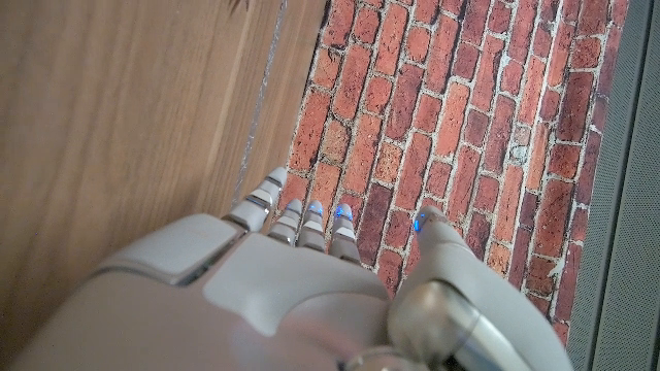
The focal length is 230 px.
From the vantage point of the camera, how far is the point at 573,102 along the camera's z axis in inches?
24.77

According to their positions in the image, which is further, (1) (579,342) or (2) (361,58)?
(1) (579,342)

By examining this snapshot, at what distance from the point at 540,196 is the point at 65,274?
0.865 metres

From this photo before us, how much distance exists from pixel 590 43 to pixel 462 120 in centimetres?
42.8

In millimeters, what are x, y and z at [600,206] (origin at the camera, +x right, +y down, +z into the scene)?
(1391, 63, 1197)

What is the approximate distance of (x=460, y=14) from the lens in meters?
0.604

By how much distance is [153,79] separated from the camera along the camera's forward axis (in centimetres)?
12.7

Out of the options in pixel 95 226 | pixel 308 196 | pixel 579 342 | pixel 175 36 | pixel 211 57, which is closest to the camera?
pixel 95 226

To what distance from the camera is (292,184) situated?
0.549 meters

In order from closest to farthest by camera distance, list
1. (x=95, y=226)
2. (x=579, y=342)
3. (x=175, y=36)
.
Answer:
(x=95, y=226) < (x=175, y=36) < (x=579, y=342)

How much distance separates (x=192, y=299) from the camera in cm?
5.4

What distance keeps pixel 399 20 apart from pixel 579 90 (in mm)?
527

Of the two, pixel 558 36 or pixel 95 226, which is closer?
pixel 95 226

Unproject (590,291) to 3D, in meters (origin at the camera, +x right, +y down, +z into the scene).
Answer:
(1.300, 0.458, 1.164)

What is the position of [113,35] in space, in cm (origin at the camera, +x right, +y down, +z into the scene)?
(-9.7, -6.4, 10.1)

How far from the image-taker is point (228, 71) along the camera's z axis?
0.660ft

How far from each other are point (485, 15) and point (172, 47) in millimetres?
777

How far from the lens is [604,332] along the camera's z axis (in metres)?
1.108

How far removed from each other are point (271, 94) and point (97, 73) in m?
0.244

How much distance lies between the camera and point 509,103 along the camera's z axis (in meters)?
0.612

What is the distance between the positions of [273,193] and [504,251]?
68.1cm

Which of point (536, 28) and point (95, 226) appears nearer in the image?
point (95, 226)

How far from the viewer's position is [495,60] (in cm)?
61.1
